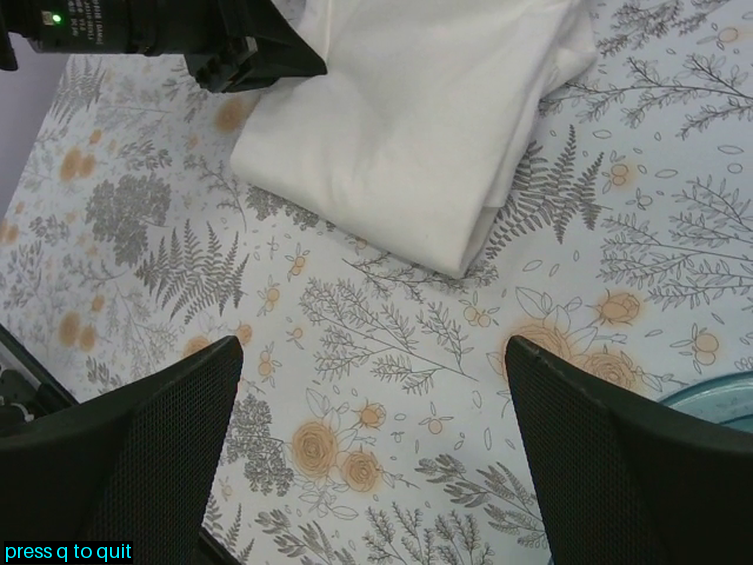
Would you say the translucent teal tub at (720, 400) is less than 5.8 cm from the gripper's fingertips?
No

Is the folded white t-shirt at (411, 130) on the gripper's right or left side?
Right

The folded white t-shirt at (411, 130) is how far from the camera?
Around 30.0 cm

